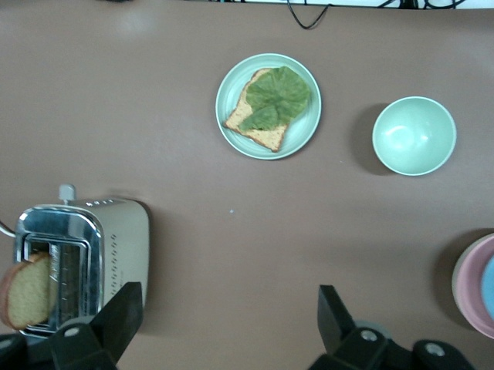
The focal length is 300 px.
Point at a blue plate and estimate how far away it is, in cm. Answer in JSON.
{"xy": [301, 130], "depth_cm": 57.0}
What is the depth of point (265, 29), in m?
0.58
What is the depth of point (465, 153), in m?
0.55
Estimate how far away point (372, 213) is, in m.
0.57
